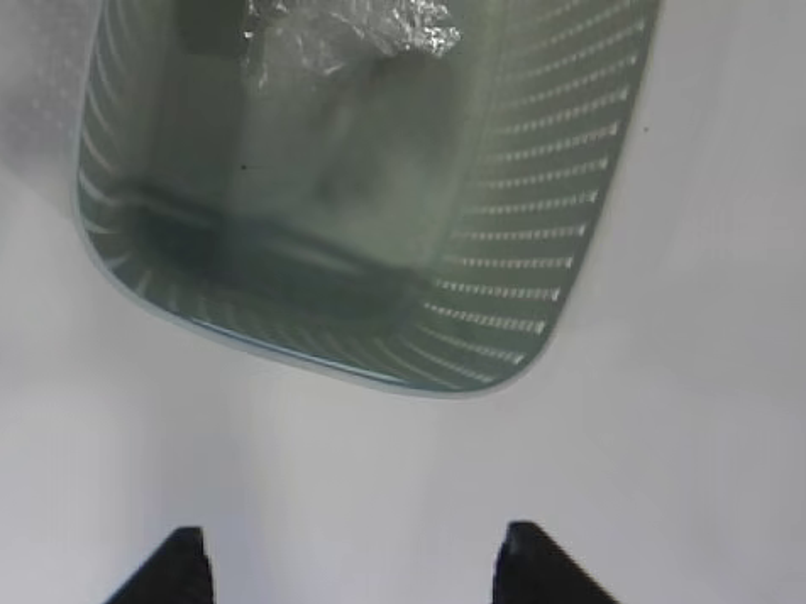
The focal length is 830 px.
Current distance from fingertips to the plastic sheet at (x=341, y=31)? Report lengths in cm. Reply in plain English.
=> Measured at the fingertips, my distance to the plastic sheet at (x=341, y=31) is 22.3 cm.
